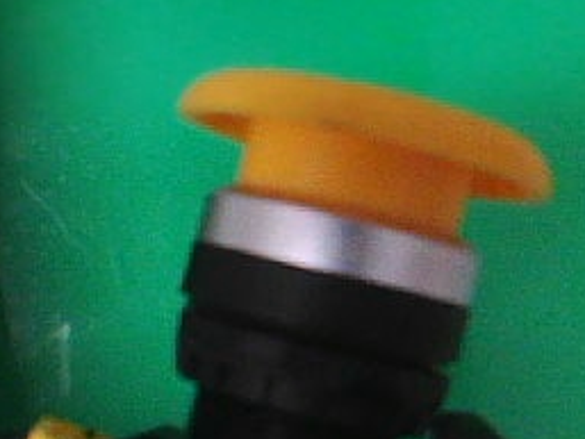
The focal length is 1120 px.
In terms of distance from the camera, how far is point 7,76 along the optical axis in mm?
220

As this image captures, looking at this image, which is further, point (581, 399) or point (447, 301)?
point (581, 399)

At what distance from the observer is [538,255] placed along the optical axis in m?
0.240

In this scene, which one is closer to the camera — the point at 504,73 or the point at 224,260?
the point at 224,260

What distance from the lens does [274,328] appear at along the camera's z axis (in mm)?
105

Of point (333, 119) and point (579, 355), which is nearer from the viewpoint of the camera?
point (333, 119)

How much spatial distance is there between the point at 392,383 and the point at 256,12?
14.1cm

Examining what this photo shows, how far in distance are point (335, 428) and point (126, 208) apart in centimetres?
12.7

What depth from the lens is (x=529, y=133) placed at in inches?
9.50

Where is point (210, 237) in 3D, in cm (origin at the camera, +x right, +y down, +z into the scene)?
(-0.8, 0.2, 11.2)

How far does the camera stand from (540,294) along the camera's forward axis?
239 mm

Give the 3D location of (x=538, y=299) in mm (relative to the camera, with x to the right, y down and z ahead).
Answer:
(51, 17, 239)

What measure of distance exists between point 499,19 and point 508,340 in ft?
0.223

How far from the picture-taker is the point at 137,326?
0.221 metres

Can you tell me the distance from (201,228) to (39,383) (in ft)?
0.374

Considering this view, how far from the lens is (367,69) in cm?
23.5

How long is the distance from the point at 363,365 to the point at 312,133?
0.076 feet

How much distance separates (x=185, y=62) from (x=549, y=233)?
0.084 meters

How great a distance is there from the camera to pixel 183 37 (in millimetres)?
228

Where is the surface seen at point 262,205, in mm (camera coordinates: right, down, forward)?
(-3, -1, 107)

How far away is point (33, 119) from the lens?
8.70 inches
